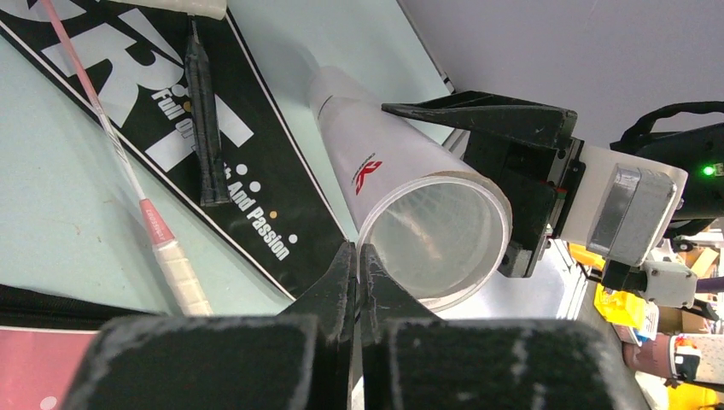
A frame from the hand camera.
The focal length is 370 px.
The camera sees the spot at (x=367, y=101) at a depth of 28.5 centimetres.
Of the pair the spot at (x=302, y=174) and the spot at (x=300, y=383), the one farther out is the spot at (x=302, y=174).
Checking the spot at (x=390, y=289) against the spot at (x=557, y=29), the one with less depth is the spot at (x=390, y=289).
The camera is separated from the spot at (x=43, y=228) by 32.3 centimetres.
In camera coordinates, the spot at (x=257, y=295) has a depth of 43.4 centimetres.
